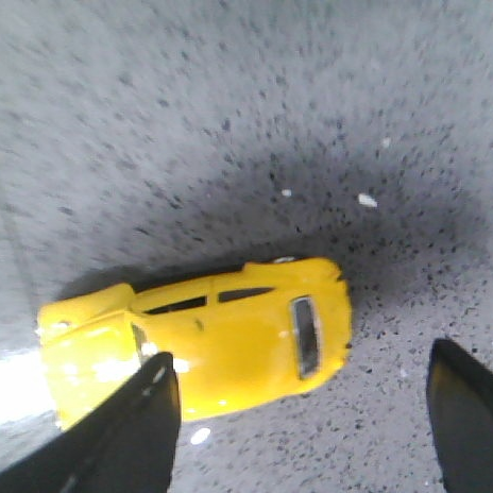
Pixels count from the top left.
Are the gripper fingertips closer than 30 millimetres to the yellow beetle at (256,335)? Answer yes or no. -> no
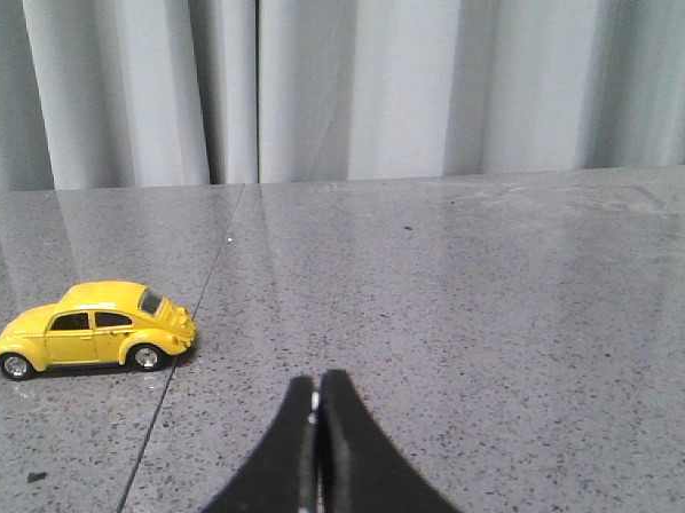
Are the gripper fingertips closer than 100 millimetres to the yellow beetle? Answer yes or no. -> no
